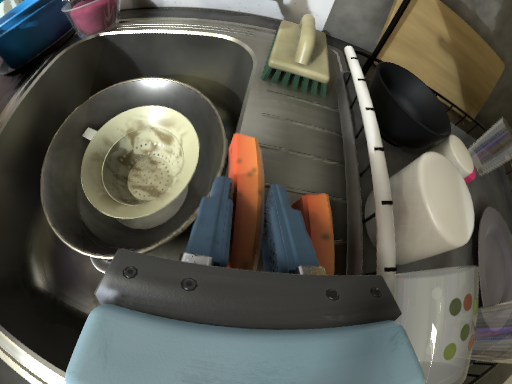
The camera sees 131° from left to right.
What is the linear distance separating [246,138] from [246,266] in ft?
0.290

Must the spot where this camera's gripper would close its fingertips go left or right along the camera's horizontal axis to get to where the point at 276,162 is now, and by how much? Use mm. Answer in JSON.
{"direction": "right", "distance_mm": 23}

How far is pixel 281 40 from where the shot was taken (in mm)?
237

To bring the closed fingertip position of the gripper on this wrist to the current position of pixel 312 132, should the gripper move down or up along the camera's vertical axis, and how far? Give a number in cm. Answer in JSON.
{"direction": "up", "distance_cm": 6.4}

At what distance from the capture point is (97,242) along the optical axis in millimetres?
241

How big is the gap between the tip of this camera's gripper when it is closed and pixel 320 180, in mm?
76

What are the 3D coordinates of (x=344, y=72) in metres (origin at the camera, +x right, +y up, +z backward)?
(0.112, 0.151, -0.240)

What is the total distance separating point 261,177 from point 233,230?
0.041 meters

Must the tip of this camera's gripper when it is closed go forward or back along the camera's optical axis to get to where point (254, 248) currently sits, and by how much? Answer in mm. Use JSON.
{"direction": "back", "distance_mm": 25}

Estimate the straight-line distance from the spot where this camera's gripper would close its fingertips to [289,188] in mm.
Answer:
45

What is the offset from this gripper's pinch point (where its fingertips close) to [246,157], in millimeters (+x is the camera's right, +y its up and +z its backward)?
(-1, 28, 2)

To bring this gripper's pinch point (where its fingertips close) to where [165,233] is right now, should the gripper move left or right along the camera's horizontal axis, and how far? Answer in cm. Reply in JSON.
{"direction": "left", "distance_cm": 12.1}

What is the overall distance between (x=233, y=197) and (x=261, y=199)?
0.058 ft

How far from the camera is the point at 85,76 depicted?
0.302m

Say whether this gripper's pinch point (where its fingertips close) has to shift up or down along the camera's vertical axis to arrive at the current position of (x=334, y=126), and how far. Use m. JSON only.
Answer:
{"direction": "up", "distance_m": 0.075}

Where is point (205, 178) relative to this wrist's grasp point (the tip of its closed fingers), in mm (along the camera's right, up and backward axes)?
(-69, 24, -173)

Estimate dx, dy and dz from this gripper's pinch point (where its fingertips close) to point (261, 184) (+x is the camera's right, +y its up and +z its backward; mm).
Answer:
(9, 9, 8)

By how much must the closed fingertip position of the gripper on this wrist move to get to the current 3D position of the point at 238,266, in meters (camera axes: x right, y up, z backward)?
(-0.004, -0.038, 0.030)

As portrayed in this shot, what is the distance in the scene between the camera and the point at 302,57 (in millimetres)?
212

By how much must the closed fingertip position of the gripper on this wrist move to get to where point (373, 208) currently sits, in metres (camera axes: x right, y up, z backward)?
(0.105, -0.009, -0.017)
